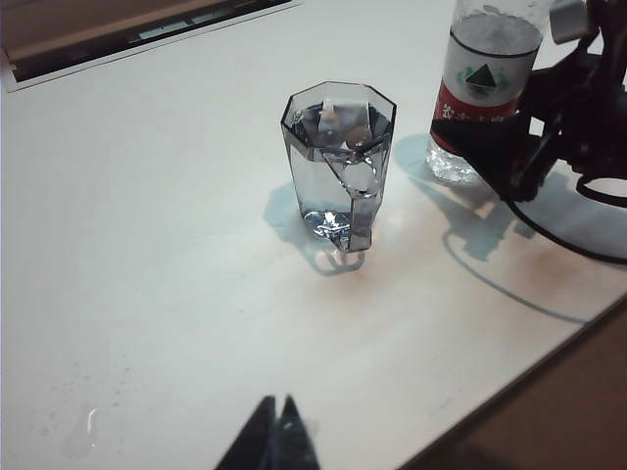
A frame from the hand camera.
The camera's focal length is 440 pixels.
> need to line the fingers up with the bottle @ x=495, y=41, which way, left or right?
right
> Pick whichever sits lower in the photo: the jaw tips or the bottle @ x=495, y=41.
the jaw tips
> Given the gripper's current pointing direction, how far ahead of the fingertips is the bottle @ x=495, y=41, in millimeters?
271
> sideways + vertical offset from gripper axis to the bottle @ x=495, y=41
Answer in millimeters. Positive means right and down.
(126, -47)
